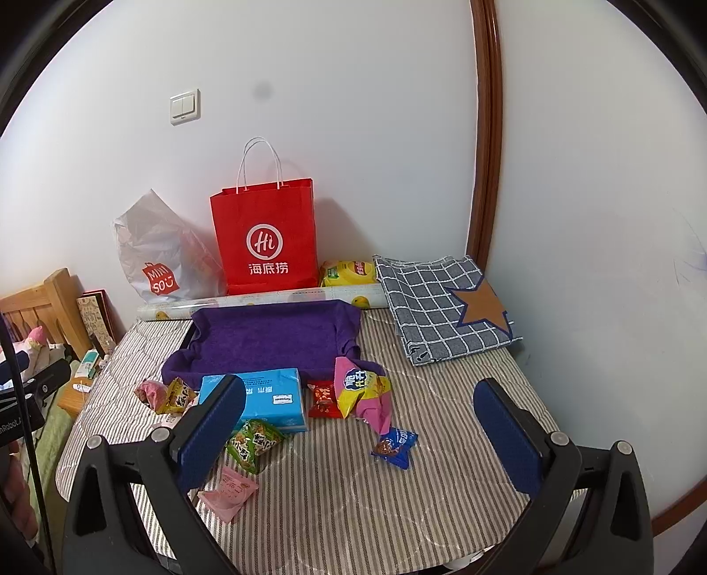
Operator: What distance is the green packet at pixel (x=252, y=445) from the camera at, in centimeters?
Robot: 29.0 cm
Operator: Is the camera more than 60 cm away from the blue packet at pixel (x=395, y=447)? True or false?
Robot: false
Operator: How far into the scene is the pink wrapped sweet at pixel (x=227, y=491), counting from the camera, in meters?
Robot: 0.246 m
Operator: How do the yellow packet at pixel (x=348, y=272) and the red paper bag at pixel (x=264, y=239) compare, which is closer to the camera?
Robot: the red paper bag
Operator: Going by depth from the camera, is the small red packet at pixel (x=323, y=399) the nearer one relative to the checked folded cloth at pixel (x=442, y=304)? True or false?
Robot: true
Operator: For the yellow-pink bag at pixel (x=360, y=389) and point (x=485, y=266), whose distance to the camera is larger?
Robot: point (x=485, y=266)
